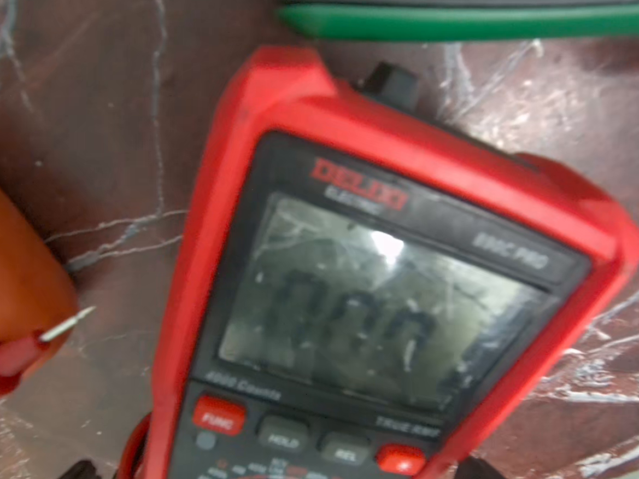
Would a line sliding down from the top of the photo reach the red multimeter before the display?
yes
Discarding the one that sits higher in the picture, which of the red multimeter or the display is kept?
the display
